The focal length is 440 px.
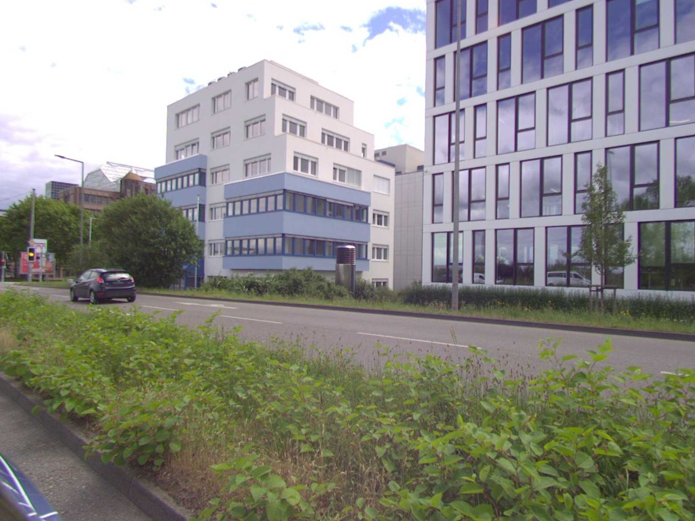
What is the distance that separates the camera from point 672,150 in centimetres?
1856

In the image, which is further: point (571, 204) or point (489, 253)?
point (489, 253)

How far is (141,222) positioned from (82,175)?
12768 millimetres

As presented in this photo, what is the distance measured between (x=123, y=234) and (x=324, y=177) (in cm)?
1864

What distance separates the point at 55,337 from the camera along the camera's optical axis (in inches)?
289

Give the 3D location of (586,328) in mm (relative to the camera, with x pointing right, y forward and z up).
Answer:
(5452, 9842, -1501)

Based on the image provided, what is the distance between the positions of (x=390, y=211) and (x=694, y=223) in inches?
1301

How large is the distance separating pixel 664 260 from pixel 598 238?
5.17 m

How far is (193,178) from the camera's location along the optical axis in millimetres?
47149

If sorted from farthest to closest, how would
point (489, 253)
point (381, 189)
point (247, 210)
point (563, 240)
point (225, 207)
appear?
1. point (381, 189)
2. point (225, 207)
3. point (247, 210)
4. point (563, 240)
5. point (489, 253)

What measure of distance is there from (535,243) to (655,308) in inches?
239

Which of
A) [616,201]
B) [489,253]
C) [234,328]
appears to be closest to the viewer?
[234,328]

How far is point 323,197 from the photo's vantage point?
4036cm

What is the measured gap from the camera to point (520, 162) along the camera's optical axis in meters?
23.1

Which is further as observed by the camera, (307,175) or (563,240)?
(307,175)

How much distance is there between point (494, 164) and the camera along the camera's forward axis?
946 inches

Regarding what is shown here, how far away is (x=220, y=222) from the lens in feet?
147

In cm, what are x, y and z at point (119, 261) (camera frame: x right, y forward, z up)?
(-1431, 2808, -6)

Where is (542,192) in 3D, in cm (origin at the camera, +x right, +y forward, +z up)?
(1010, 2243, 342)

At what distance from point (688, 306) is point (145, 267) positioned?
27.7 meters

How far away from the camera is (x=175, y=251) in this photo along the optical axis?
27147 millimetres

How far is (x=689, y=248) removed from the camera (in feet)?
59.8

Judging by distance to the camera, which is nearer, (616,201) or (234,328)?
(234,328)
